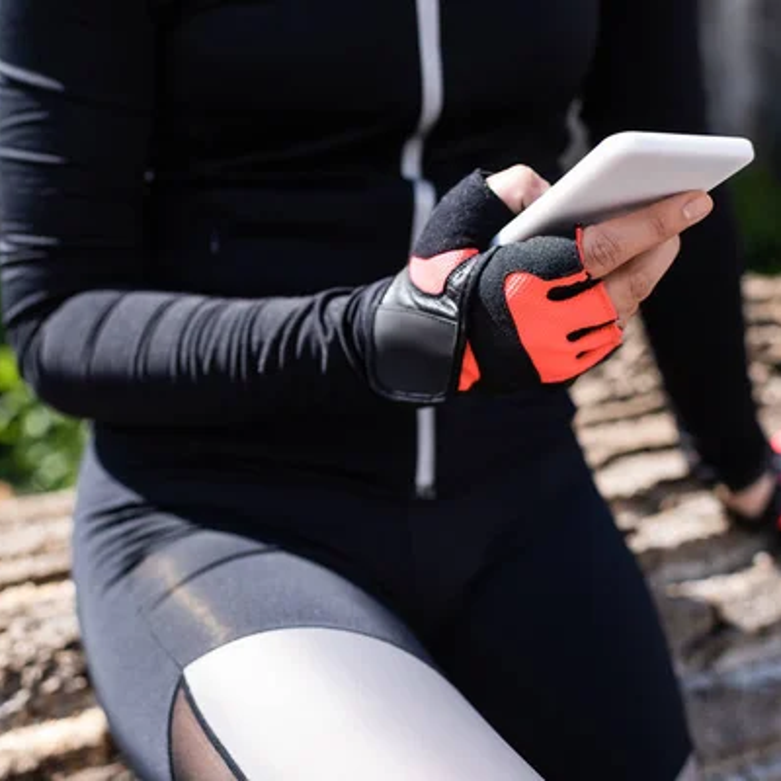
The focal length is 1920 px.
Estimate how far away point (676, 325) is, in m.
1.295
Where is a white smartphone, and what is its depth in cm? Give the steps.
Pixel: (629, 180)
Edges: (494, 237), (748, 141)
Span in pixels = √((748 − 494)² + (237 − 141)²) = 272 px
Physical span ≈ 12.6 cm
Distance = focal length × physical span ÷ span in pixels = 1920 × 12.6 ÷ 272 = 88.9 cm
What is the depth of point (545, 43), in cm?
110.8
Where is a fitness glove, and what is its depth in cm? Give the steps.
Pixel: (487, 309)
Edges: (369, 327), (606, 291)
Span in pixels = √((606 − 369)² + (327 − 291)²) = 240 px
Physical span ≈ 11.9 cm
Distance = focal length × physical span ÷ span in pixels = 1920 × 11.9 ÷ 240 = 95.2 cm
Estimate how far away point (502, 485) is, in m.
1.146
